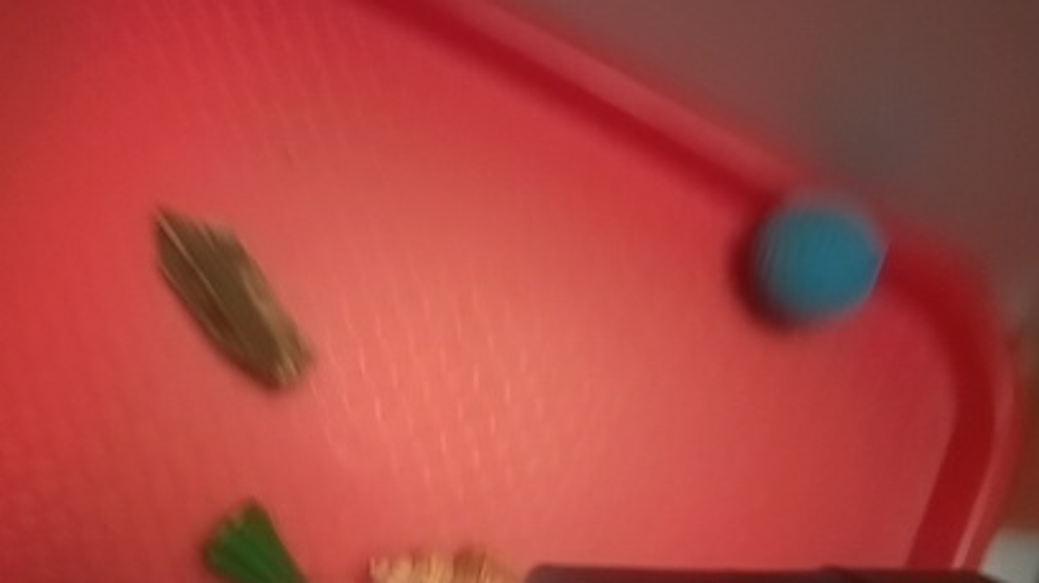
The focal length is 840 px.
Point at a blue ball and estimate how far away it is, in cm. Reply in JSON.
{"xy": [818, 250], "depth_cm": 27.7}
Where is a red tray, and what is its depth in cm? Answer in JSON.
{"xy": [110, 29], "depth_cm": 27.7}
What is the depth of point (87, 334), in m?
0.262
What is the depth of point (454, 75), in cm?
29.1
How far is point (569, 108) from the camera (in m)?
0.293
